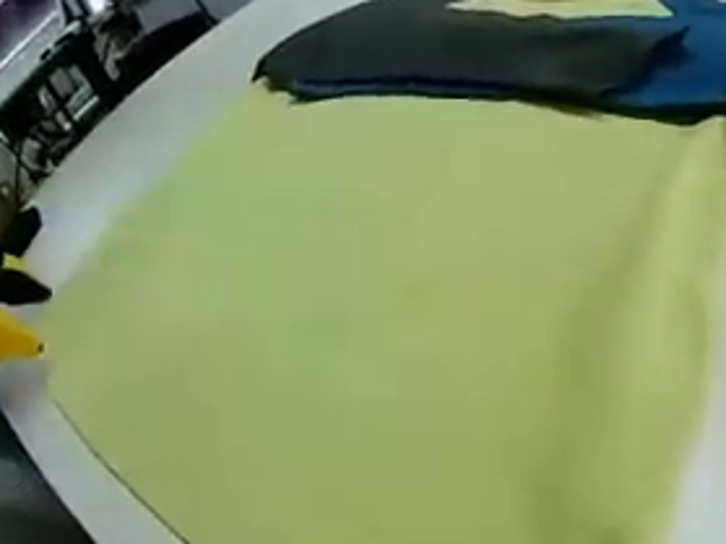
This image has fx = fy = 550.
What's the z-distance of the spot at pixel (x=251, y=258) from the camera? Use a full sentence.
Relative to the camera, the spot at pixel (x=251, y=258) sits at a depth of 250 mm.

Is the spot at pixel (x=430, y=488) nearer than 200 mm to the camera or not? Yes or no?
Yes.

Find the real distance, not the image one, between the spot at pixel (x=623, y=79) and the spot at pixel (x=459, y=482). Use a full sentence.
The estimated distance from the spot at pixel (x=459, y=482) to the spot at pixel (x=623, y=79) is 203 mm.

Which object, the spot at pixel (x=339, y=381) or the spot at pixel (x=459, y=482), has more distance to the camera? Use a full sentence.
Of the two, the spot at pixel (x=339, y=381) and the spot at pixel (x=459, y=482), the farther is the spot at pixel (x=339, y=381).

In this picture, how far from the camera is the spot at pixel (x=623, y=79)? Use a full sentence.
In camera coordinates, the spot at pixel (x=623, y=79) has a depth of 233 mm.

